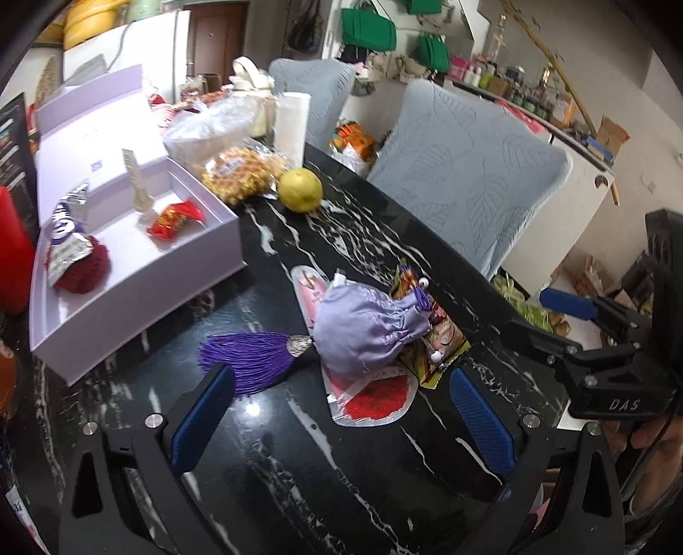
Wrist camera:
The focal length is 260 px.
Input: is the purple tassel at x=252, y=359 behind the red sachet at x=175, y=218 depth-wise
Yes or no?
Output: no
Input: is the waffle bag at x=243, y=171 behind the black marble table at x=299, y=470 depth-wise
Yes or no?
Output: yes
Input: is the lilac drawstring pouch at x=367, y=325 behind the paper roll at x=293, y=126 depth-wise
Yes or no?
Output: no
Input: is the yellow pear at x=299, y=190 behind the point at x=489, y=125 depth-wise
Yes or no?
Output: no
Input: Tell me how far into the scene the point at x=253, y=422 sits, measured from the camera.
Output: The point at x=253, y=422 sits about 0.157 meters away.
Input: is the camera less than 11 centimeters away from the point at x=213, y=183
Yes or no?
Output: no
